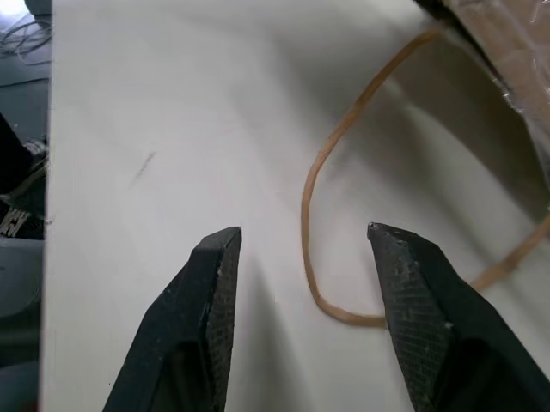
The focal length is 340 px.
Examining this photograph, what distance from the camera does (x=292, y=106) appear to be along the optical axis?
0.577 feet

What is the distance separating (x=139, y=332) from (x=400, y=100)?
15.6cm

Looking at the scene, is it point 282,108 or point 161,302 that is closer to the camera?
point 161,302

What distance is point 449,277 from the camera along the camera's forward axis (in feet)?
0.224

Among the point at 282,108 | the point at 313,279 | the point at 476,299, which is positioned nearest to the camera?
the point at 476,299

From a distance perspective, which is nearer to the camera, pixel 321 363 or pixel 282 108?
pixel 321 363

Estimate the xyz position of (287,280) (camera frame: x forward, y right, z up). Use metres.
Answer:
(0.124, 0.006, -0.027)

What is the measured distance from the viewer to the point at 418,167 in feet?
0.486

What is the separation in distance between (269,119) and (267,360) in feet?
0.372

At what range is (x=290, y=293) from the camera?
0.398 ft

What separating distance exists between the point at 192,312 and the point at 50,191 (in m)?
0.135

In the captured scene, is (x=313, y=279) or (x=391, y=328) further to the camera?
(x=313, y=279)

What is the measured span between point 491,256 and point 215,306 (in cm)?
10.5

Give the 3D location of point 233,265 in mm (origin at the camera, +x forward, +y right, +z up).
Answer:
(87, -10, -15)

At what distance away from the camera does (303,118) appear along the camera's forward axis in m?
0.170

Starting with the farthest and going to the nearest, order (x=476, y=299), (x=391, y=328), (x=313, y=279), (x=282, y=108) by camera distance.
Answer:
(x=282, y=108), (x=313, y=279), (x=391, y=328), (x=476, y=299)

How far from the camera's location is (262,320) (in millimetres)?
117

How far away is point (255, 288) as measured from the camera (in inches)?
4.85

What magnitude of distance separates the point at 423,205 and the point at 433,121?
48 millimetres

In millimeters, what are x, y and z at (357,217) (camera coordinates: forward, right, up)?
(136, 34, -5)

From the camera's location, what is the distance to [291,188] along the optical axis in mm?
147

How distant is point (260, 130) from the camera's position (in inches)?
6.65
